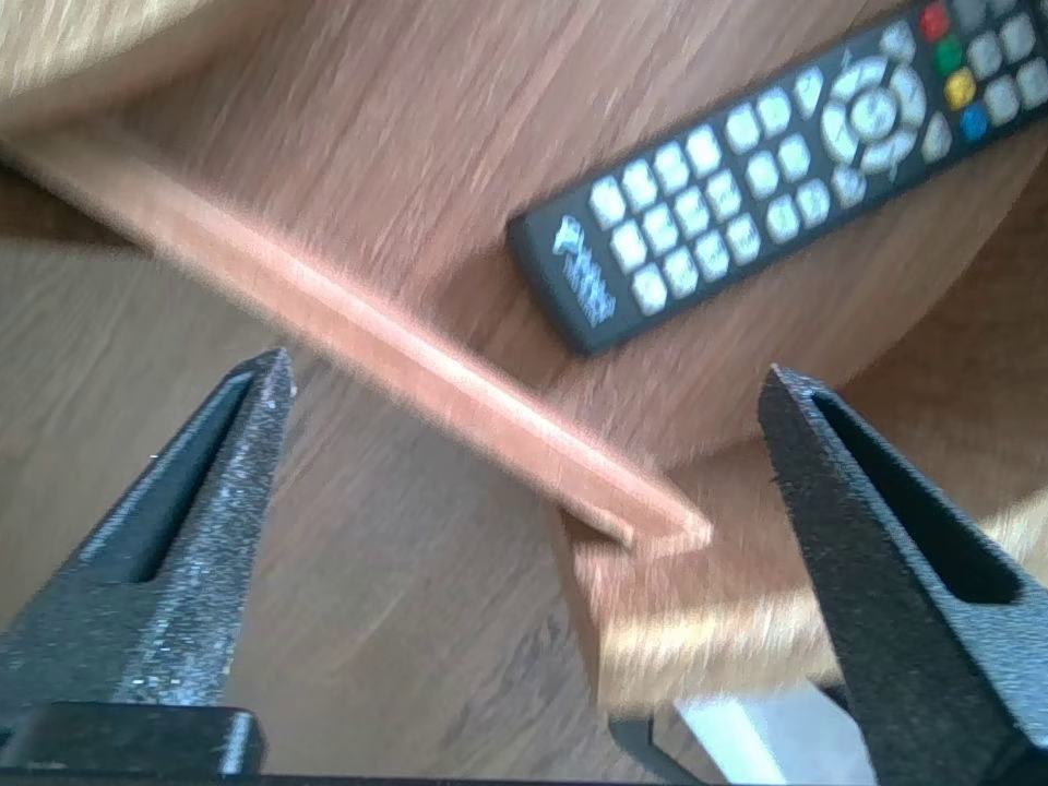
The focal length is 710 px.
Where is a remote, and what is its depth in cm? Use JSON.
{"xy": [963, 69], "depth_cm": 20.6}
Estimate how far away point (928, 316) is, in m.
0.230
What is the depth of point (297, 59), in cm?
21.8
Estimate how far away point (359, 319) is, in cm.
17.6
